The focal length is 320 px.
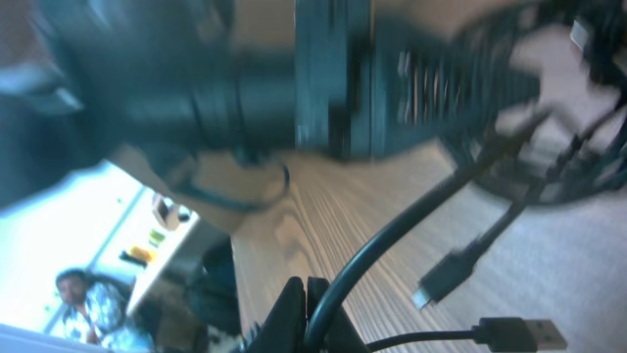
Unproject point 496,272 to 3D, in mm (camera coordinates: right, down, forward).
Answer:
(160, 83, 271)

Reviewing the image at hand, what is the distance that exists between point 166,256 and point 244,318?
1582 mm

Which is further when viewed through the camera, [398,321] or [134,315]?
[134,315]

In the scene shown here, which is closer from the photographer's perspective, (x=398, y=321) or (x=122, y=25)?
(x=122, y=25)

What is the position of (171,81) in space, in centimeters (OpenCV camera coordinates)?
(-6.3, -4.2, 14.3)

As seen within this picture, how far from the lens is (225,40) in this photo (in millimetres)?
152

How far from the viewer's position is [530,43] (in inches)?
15.02

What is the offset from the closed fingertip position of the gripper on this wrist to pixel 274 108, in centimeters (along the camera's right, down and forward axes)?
(-1.5, -6.4, 4.4)

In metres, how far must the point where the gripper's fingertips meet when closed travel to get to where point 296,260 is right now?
0.457

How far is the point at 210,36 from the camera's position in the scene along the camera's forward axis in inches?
5.90

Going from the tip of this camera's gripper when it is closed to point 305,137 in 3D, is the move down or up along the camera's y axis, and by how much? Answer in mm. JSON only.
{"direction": "up", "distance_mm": 48}

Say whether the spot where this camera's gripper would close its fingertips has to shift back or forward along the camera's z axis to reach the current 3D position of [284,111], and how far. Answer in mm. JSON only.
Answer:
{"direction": "forward", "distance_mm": 43}

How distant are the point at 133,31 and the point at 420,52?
12.6 cm

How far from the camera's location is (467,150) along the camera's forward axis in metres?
0.144

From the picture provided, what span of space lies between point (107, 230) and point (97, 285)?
14.55 inches

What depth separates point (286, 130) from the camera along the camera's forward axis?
0.144 metres

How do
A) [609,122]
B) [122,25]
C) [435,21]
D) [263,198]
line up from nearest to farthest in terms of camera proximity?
[122,25], [609,122], [435,21], [263,198]

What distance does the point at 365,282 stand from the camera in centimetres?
38.5

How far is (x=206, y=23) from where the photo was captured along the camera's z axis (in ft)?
0.497

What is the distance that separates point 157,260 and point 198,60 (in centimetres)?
218.5

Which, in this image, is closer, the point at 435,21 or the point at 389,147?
the point at 389,147

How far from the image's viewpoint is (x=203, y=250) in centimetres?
209.5

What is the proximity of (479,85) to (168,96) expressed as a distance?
0.137 meters

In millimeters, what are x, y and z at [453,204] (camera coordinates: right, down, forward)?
(155, 31, 345)

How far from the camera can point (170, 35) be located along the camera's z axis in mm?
144

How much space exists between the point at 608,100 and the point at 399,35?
264 millimetres

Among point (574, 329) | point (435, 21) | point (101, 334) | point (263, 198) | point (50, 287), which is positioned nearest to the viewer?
point (574, 329)
